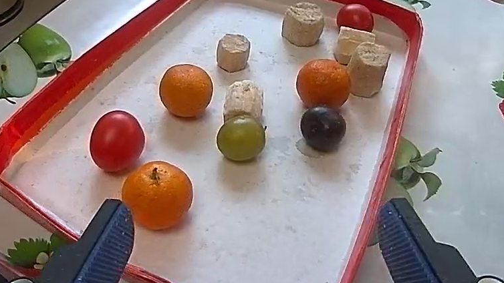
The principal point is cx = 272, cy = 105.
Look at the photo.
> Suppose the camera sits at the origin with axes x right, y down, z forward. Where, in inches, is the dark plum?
(1.6, 0.7, 9.4)
